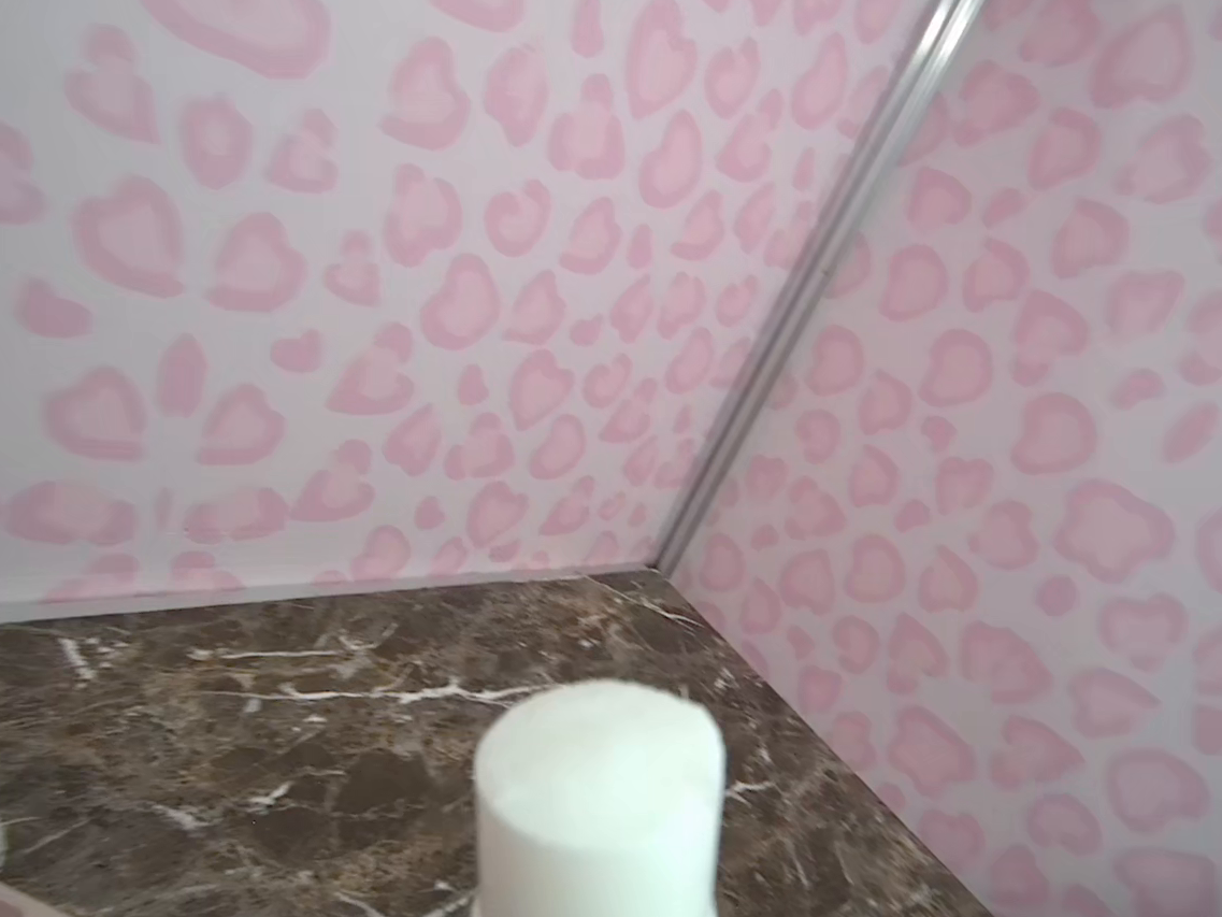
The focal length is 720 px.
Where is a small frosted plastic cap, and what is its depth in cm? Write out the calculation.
Pixel: (603, 759)
Edge pixels: (477, 845), (717, 845)
Size in pixels = 717 - 477 = 240 px
Actual size ≈ 2.1 cm
Distance from the camera = focal length · actual size / size in pixels = 720 · 2.1 / 240 = 6.3 cm
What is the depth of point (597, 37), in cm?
53.0
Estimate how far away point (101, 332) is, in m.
0.444
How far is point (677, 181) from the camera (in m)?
0.645
